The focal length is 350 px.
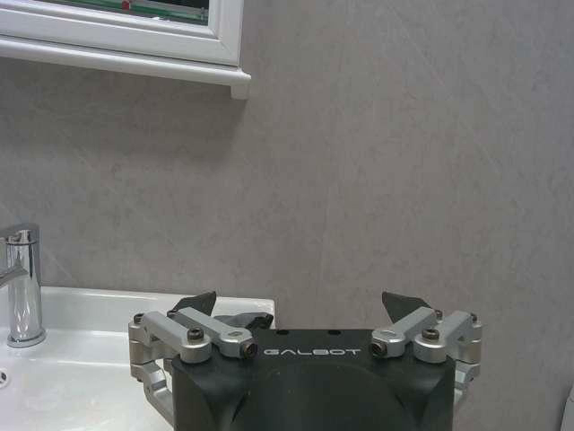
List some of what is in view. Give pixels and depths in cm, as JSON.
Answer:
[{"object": "dark towel", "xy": [256, 320], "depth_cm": 53.4}]

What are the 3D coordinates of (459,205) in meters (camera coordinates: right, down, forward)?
(0.333, -0.025, 0.651)

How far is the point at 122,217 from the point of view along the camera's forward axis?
23.81 inches

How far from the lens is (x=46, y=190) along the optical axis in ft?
1.912

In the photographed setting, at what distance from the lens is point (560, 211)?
66.8 centimetres

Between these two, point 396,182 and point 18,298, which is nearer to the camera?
point 18,298

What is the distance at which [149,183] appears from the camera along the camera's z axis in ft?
1.977

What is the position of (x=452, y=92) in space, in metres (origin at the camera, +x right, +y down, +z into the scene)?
(0.306, -0.227, 0.621)

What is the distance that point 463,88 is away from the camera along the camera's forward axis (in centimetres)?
62.2

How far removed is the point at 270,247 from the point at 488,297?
440 mm

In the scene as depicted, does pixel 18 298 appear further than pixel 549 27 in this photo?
No

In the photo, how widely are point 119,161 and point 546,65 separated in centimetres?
78.3

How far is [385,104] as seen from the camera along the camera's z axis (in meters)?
0.617

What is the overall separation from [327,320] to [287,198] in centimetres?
25.2

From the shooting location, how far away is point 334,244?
65.6 centimetres

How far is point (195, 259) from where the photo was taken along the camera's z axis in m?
0.633

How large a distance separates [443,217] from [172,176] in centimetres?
50.1

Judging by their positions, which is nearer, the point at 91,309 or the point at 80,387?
the point at 80,387
